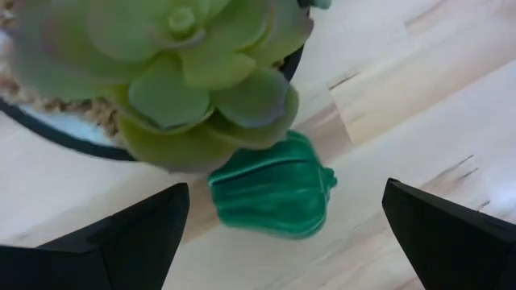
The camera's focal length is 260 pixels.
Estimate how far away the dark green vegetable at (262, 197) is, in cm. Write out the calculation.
True size ≈ 5.6 cm
Edges: (219, 215), (333, 170)
Apparent size = sqrt((333 - 219)^2 + (215 - 170)^2) = 123 px
Depth = focal length * true size / apparent size = 260 * 5.6 / 123 = 11.8 cm
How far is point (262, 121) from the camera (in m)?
0.067
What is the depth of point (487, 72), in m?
0.171
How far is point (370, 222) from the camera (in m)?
0.161
